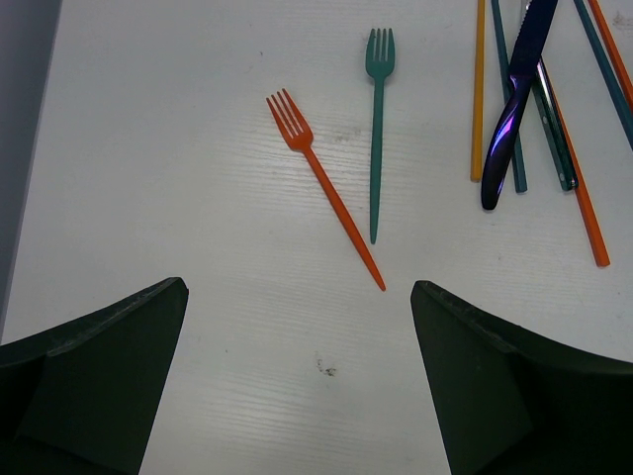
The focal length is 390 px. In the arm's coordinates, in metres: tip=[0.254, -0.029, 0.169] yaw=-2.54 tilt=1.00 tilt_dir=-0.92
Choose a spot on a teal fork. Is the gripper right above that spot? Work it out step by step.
Teal fork: pixel (381, 47)
Spot straight below the gripper: (321, 288)
Offset right in the picture ≈ 0.048 m
Offset up in the picture ≈ 0.193 m
Picture right, in the arm's axes = (cos(yaw), sin(yaw)) = (cos(-2.54), sin(-2.54)) = (-0.824, -0.566)
Picture up, in the arm's axes = (-sin(yaw), cos(yaw)) = (0.566, -0.824)
Move = offset right * picture right + offset up * picture up = 0.048 * (-0.824, -0.566) + 0.193 * (0.566, -0.824) = (0.070, -0.186) m
Target = tip + move = (0.254, -0.029) + (0.070, -0.186) = (0.324, -0.215) m
Length of the move = sqrt(0.070^2 + (-0.186)^2) = 0.199 m
Lined up (within 0.02 m)? 0.199 >= 0.02, so no
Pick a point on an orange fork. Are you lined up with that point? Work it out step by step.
Orange fork: pixel (295, 131)
Spot straight below the gripper: (321, 288)
Offset right in the picture ≈ -0.021 m
Offset up in the picture ≈ 0.126 m
Picture right, in the arm's axes = (cos(yaw), sin(yaw)) = (cos(-2.54), sin(-2.54)) = (-0.824, -0.566)
Picture up, in the arm's axes = (-sin(yaw), cos(yaw)) = (0.566, -0.824)
Move = offset right * picture right + offset up * picture up = -0.021 * (-0.824, -0.566) + 0.126 * (0.566, -0.824) = (0.089, -0.092) m
Target = tip + move = (0.254, -0.029) + (0.089, -0.092) = (0.343, -0.121) m
Length of the move = sqrt(0.089^2 + (-0.092)^2) = 0.128 m
Lined up (within 0.02 m)? 0.128 >= 0.02, so no
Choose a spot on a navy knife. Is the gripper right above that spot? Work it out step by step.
Navy knife: pixel (535, 29)
Spot straight below the gripper: (321, 288)
Offset right in the picture ≈ 0.161 m
Offset up in the picture ≈ 0.194 m
Picture right, in the arm's axes = (cos(yaw), sin(yaw)) = (cos(-2.54), sin(-2.54)) = (-0.824, -0.566)
Picture up, in the arm's axes = (-sin(yaw), cos(yaw)) = (0.566, -0.824)
Move = offset right * picture right + offset up * picture up = 0.161 * (-0.824, -0.566) + 0.194 * (0.566, -0.824) = (-0.023, -0.251) m
Target = tip + move = (0.254, -0.029) + (-0.023, -0.251) = (0.231, -0.280) m
Length of the move = sqrt((-0.023)^2 + (-0.251)^2) = 0.252 m
Lined up (within 0.02 m)? 0.252 >= 0.02, so no
